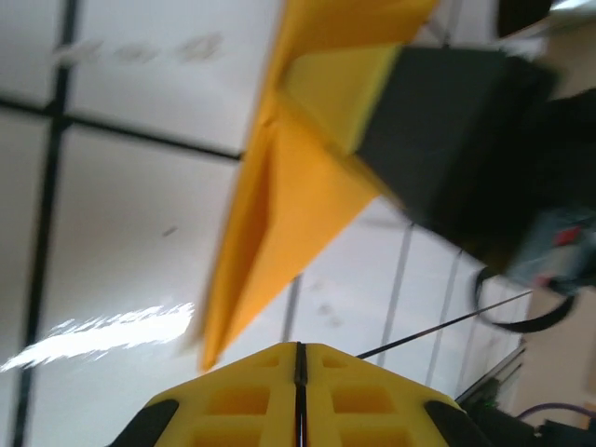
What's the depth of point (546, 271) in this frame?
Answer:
Somewhere near 105 millimeters.
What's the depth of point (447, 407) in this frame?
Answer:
Somewhere near 62 millimeters.
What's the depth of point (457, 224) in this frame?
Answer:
Somewhere near 126 millimeters.
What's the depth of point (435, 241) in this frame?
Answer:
Somewhere near 275 millimeters.
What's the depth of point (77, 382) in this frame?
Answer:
Somewhere near 106 millimeters.
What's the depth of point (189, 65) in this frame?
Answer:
Somewhere near 112 millimeters.
